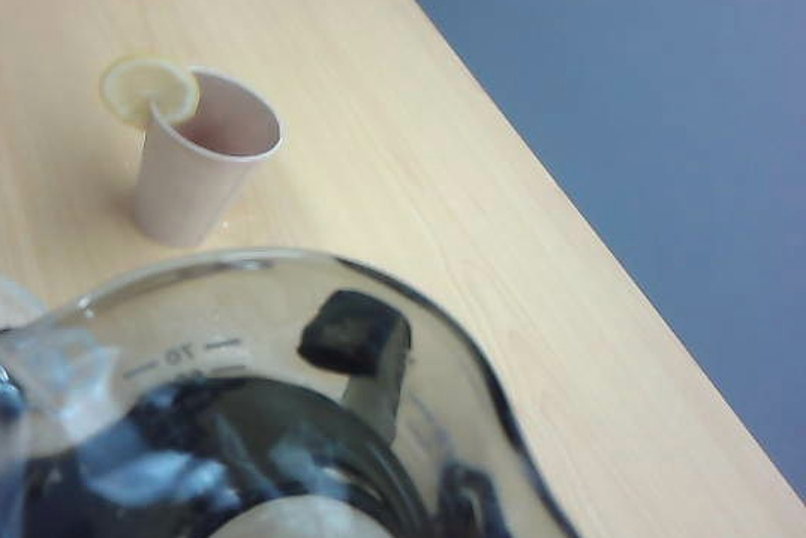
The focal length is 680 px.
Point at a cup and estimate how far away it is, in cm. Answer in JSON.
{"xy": [198, 162], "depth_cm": 36.0}
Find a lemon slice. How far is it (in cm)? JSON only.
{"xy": [138, 86], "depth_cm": 35.3}
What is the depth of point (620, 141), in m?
1.45
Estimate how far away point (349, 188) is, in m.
0.54
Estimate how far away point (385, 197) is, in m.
0.56
